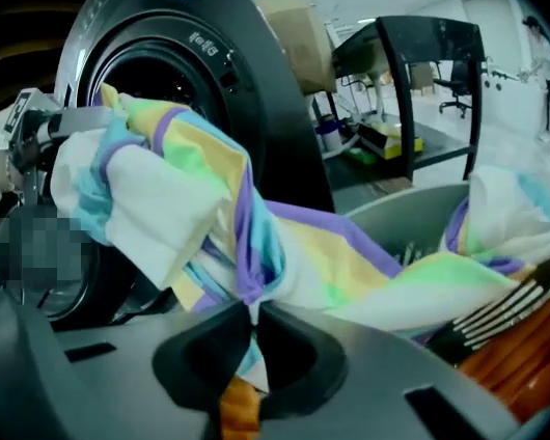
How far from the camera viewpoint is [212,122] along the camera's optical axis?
0.216 metres

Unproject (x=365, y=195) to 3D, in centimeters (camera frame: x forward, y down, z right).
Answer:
(56.3, -9.3, 35.0)

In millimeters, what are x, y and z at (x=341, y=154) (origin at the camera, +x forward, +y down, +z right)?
(857, -384, 397)

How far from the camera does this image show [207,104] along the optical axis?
0.642 ft

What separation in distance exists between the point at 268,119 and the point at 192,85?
0.132m

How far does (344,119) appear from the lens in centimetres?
84.2

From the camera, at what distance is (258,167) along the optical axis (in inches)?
10.09

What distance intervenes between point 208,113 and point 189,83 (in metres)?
0.058

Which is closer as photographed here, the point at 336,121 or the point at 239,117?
the point at 239,117

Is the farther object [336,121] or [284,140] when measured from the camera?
[336,121]

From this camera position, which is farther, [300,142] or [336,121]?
[336,121]

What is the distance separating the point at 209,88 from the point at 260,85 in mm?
79

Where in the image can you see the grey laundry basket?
[411, 216]

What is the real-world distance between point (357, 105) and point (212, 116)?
39.32 inches

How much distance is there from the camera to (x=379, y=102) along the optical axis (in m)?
0.702

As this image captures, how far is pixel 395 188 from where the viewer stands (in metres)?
0.524

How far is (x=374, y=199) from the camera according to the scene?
1.736 feet

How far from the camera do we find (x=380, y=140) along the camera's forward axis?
55.9cm
